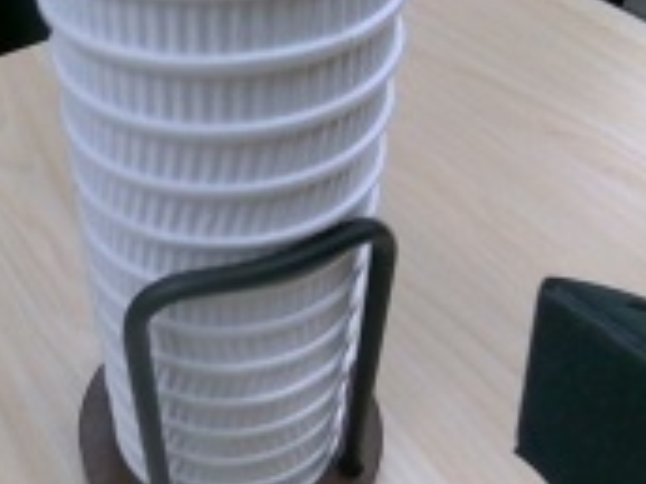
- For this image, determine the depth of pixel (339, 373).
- Depth: 24.3 centimetres.
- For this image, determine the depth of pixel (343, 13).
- Depth: 15.4 centimetres.
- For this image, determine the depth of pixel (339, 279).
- Depth: 20.8 centimetres.
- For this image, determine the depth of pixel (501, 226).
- Depth: 38.5 centimetres.
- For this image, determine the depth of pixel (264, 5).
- Depth: 14.5 centimetres.
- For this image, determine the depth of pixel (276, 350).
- Depth: 21.0 centimetres.
